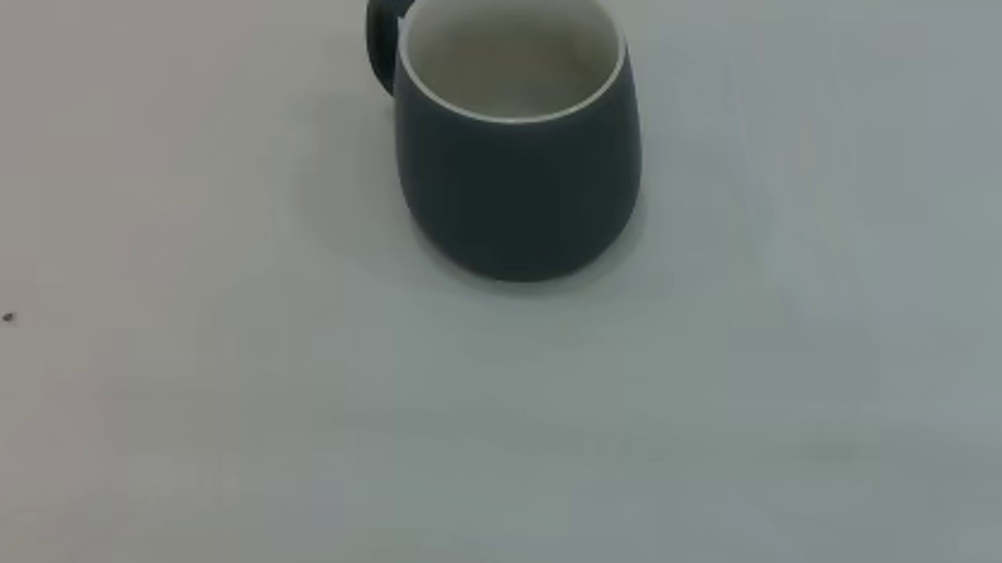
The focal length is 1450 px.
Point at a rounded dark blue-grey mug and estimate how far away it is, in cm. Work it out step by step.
Pixel: (518, 135)
Edge pixels: (395, 143), (636, 103)
Size in pixels = sqrt((636 - 395)^2 + (143 - 103)^2) = 244 px
True size ≈ 9.1 cm
Depth = focal length * true size / size in pixels = 1450 * 9.1 / 244 = 54.1 cm
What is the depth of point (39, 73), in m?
0.607
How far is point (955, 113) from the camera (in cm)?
63.4
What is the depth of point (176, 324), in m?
0.552
